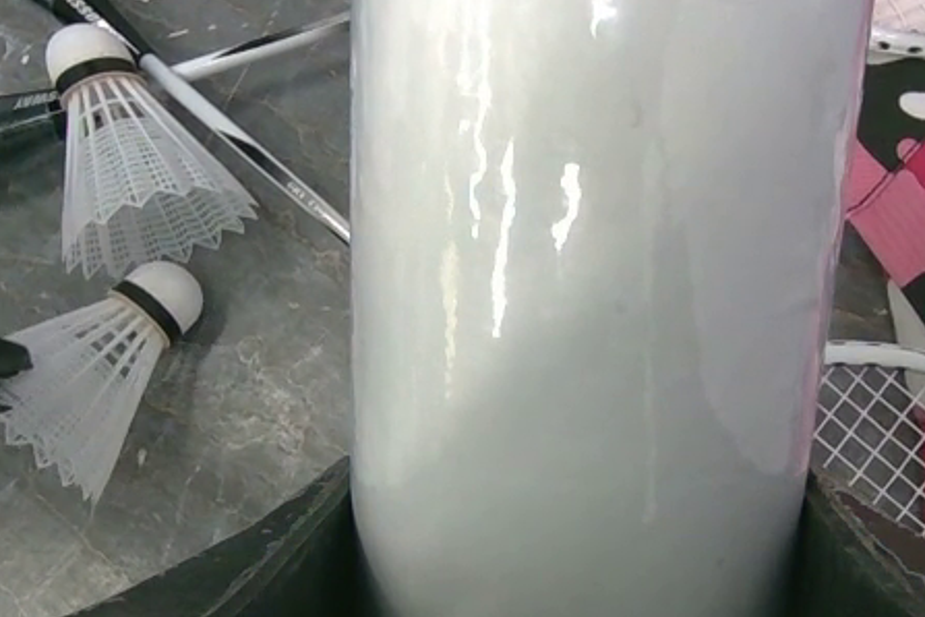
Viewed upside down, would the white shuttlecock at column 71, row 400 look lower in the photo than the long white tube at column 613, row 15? no
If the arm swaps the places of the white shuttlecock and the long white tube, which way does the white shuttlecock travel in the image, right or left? right
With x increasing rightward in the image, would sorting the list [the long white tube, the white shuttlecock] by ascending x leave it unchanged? no
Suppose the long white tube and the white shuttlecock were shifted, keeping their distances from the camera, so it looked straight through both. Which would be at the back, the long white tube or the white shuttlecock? the white shuttlecock
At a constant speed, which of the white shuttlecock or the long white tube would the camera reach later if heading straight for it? the white shuttlecock
